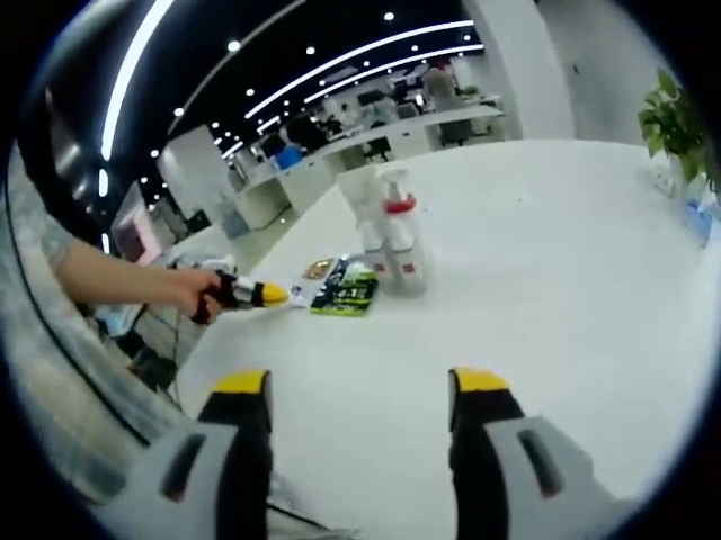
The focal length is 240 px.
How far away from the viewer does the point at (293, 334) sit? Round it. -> 37 centimetres
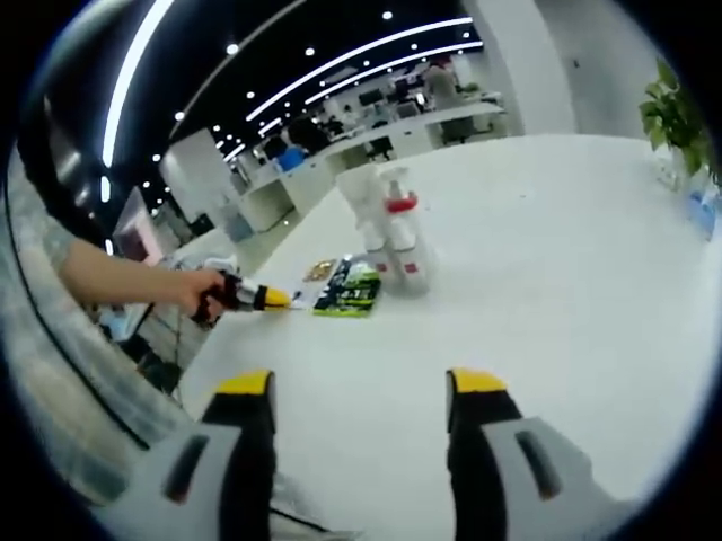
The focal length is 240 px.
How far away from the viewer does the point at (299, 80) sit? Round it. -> 380 centimetres
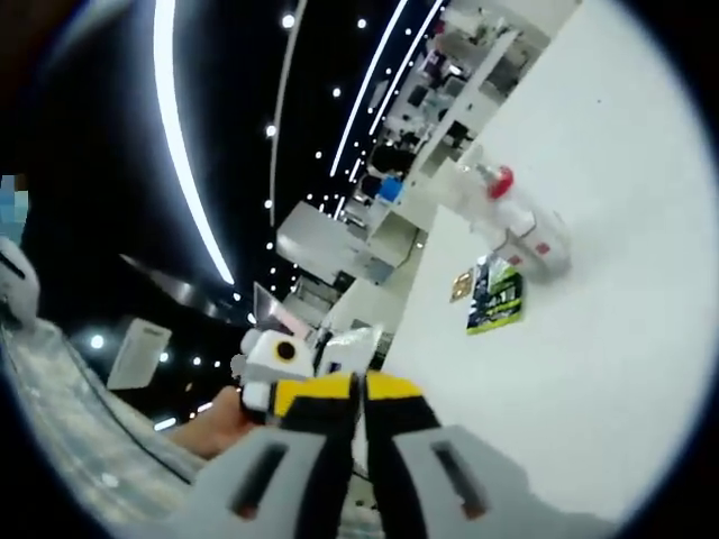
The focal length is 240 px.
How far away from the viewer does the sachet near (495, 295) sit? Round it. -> 31 centimetres
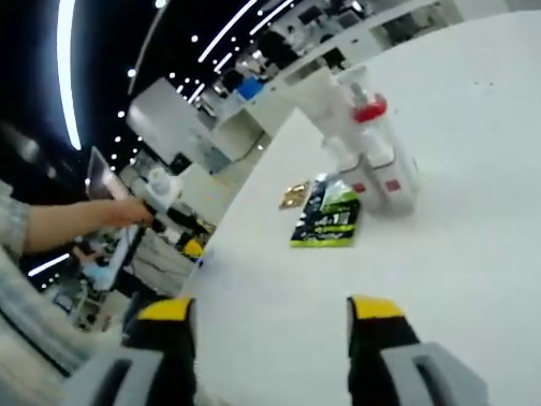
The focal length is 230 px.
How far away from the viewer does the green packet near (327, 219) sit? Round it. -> 33 centimetres
